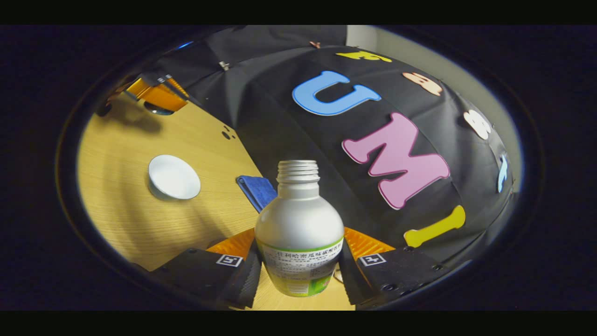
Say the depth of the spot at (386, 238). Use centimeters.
43.6
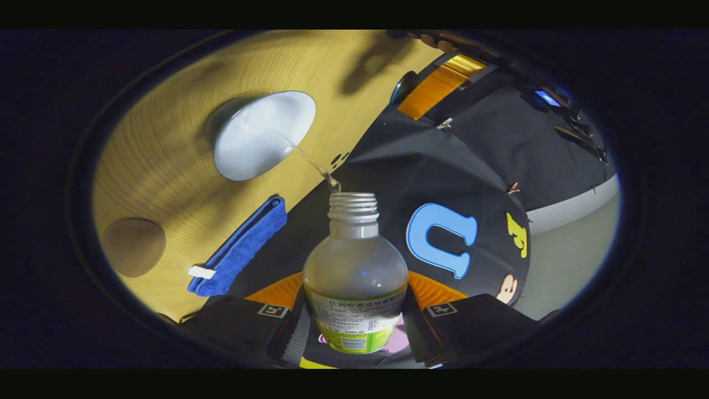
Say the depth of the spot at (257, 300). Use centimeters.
7.8
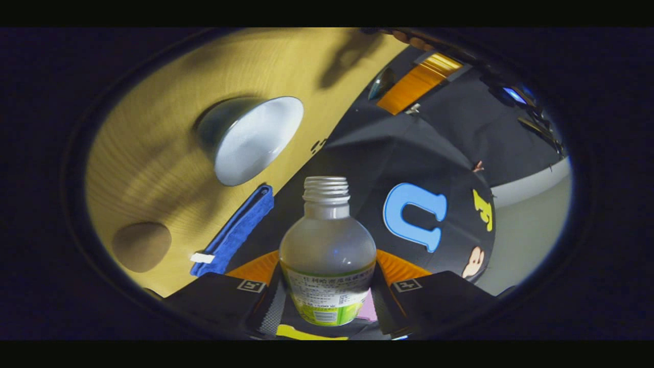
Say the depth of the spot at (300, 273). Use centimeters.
7.9
